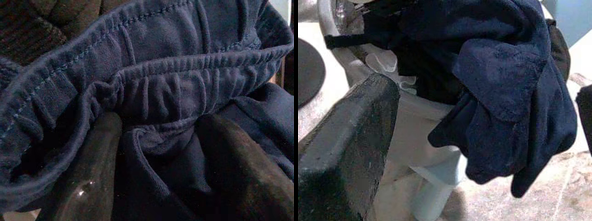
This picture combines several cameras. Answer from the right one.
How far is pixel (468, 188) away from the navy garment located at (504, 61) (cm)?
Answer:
roughly 67.9 cm
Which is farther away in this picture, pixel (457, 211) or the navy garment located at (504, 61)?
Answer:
pixel (457, 211)
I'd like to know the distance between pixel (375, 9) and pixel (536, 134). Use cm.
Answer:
roughly 18.3 cm
